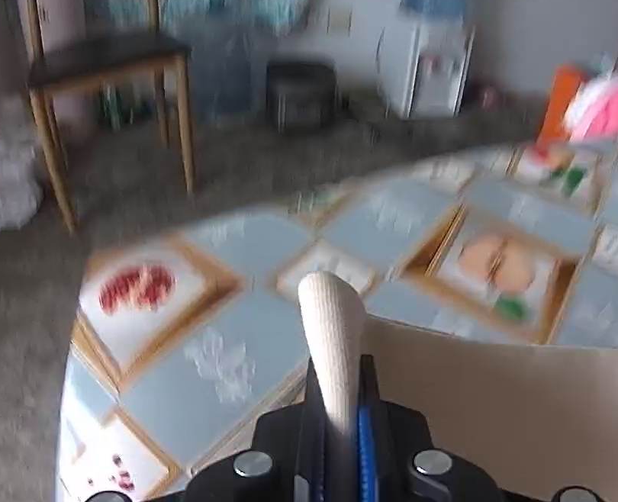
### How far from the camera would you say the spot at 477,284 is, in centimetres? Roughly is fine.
Its depth is about 35 cm.

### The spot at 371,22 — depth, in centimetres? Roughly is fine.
About 162 cm.

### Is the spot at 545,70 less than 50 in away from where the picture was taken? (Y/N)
N

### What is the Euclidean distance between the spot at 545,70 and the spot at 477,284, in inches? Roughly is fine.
Best guess: 77 in.

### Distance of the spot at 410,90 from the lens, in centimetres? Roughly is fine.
It's 163 cm away.

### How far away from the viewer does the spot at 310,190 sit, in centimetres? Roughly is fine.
It's roughly 128 cm from the lens.

